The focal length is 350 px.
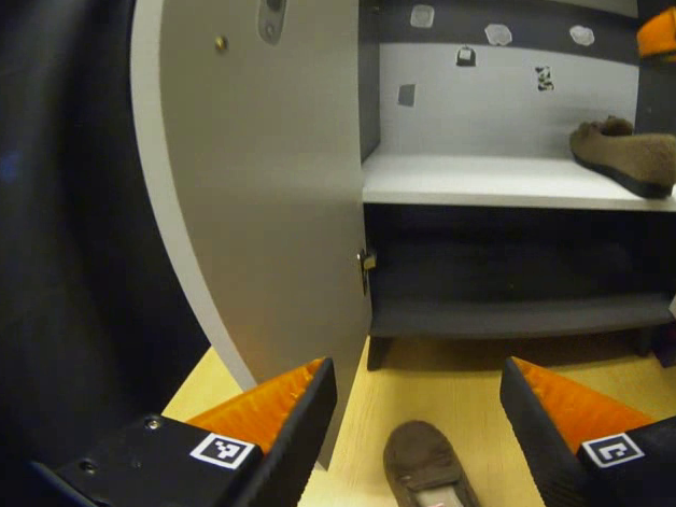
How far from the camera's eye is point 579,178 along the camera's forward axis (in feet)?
1.11

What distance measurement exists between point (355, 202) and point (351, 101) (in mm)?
109

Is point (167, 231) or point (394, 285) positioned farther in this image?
point (394, 285)

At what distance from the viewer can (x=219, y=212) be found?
12.6cm

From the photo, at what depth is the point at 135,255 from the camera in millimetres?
576

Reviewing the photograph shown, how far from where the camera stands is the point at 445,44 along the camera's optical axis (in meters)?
0.45

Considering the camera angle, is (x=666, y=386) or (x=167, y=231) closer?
(x=167, y=231)

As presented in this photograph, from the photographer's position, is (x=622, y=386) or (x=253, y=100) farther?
(x=622, y=386)

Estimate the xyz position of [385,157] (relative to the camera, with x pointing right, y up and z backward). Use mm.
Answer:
(70, 167, -505)

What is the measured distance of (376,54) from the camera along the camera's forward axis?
451 millimetres

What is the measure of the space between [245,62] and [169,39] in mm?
48

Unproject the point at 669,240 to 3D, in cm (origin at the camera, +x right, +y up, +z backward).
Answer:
(47.6, 0.5, -32.9)

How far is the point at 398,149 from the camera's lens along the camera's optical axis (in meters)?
0.57

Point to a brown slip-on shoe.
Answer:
(431, 501)

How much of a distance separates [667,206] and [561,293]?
0.21 meters

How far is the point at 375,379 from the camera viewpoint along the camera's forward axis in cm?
47.0

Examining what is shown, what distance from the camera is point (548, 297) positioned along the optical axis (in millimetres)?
411

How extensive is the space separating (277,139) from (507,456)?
17.41 inches

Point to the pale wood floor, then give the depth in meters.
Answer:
(472, 390), 0.423 meters
